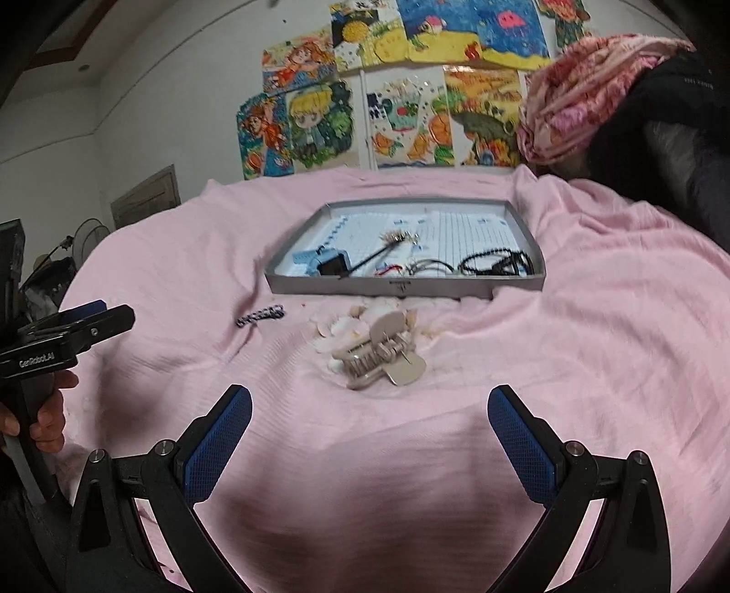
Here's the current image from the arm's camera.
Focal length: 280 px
Input: the depth at the spot at (264, 206)?
Output: 54.9 cm.
Input: How far into the scene is the black hair stick seen at (376, 254), counting from the camera?
Output: 38.8 cm.
Input: Does the camera see the shallow grey tray seen at (402, 288) at a greater distance than the spot at (513, 524)? (Y/N)
Output: Y.
Input: Of the blue watch seen at (320, 262) and the spot at (388, 209), which sits deeper in the scene?
Output: The spot at (388, 209).
Input: Checking: how far is the spot at (438, 328) from my camera right now?
Output: 24.3 cm.
Input: At what distance from the camera does the spot at (591, 202) appear?
Output: 35.2 cm.
Input: quick q: the spot at (329, 391) under 50 cm from the cam? (Y/N)
Output: Y.
Input: I want to know how far the black hair stick seen at (376, 254) is from the spot at (388, 209).
Output: 16.4 cm.
